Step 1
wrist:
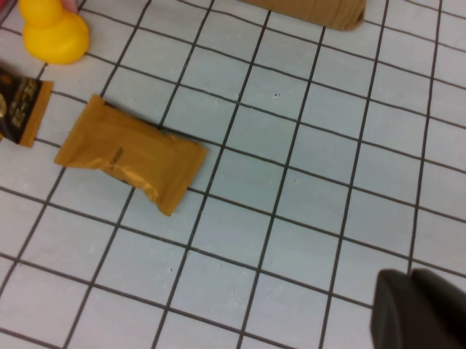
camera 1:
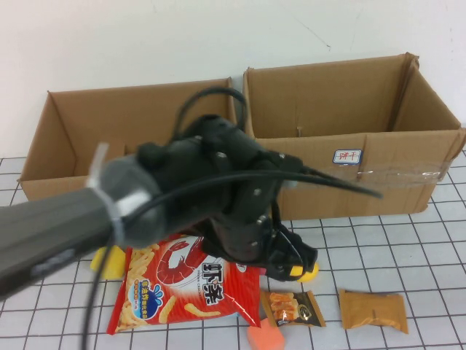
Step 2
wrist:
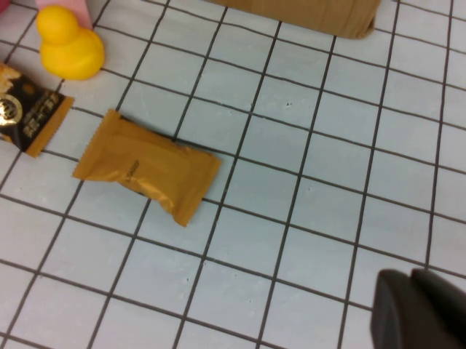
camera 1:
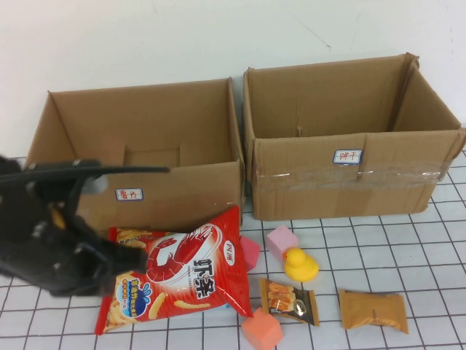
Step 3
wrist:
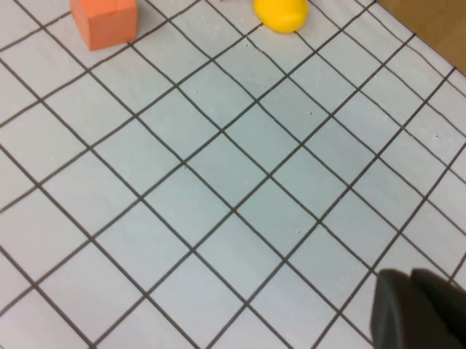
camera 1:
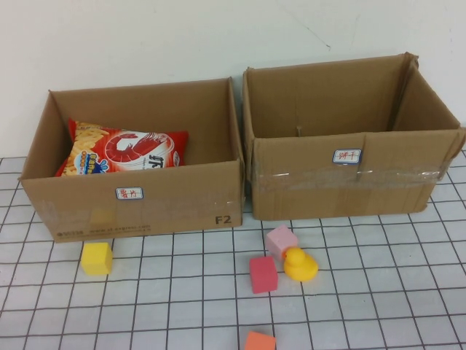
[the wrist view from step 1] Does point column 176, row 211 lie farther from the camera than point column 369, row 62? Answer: No
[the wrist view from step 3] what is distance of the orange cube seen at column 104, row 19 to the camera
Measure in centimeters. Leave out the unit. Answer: 30.5
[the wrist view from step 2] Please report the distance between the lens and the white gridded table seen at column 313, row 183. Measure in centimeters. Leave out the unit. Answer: 32.2
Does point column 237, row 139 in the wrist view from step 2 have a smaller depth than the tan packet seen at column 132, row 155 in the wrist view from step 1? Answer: No
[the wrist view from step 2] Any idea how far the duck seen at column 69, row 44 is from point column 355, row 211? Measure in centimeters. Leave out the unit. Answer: 23.9
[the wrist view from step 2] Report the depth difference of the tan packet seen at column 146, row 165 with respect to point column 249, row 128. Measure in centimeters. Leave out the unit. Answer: -4.6
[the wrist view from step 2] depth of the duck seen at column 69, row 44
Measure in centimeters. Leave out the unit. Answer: 32.4
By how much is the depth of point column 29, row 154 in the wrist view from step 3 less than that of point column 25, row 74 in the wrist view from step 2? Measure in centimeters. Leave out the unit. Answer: 5.7
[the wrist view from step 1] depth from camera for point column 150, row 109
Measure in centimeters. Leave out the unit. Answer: 32.7
